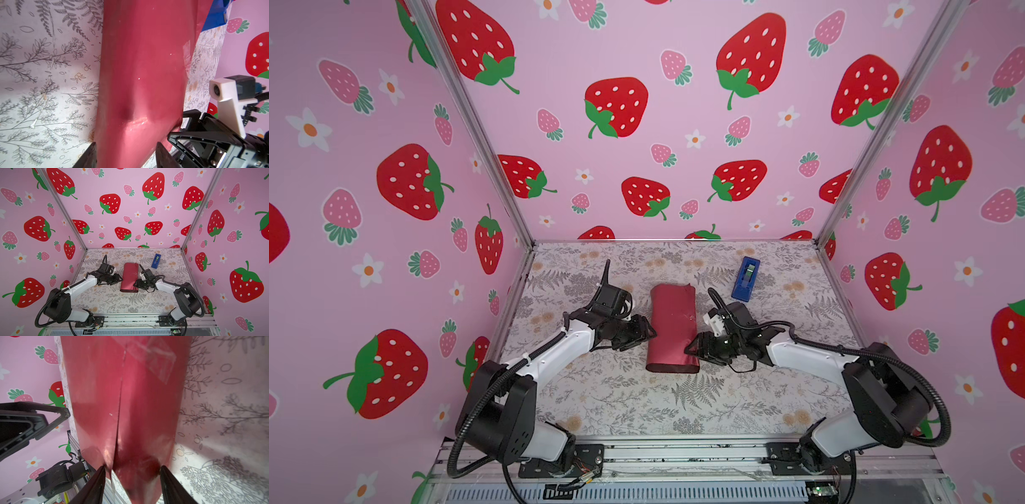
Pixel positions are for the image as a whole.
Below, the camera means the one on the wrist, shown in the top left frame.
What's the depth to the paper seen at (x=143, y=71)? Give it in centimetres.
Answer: The paper seen at (x=143, y=71) appears at a camera distance of 11.4 cm.
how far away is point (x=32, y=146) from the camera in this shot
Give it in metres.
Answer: From where the picture was taken, point (x=32, y=146) is about 0.119 m away.
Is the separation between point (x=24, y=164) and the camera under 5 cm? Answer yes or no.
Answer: No
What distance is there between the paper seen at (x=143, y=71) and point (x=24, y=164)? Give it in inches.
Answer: The 3D distance between the paper seen at (x=143, y=71) and point (x=24, y=164) comes to 7.1 in.
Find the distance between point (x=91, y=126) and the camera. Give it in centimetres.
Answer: In camera coordinates, point (x=91, y=126) has a depth of 16.6 cm.
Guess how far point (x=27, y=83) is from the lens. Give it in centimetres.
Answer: The range from the camera to point (x=27, y=83) is 10.7 cm.
